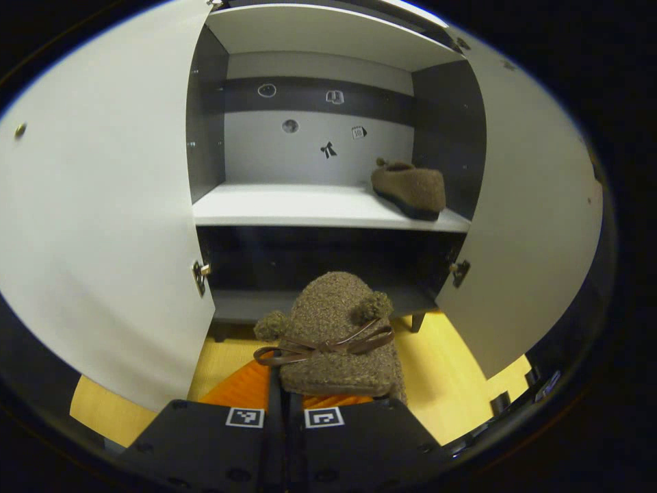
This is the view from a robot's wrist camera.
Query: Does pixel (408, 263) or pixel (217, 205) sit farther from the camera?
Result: Pixel (408, 263)
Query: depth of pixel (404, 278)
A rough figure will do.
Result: 50 cm
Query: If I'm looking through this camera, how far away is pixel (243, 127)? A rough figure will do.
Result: 42 cm
